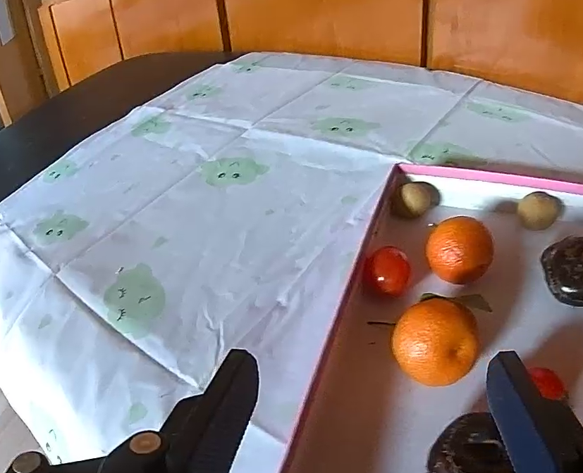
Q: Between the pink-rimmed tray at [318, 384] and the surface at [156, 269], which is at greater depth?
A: the surface at [156, 269]
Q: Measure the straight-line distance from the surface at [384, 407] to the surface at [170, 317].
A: about 5.5 in
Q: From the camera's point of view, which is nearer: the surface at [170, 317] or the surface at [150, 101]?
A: the surface at [170, 317]
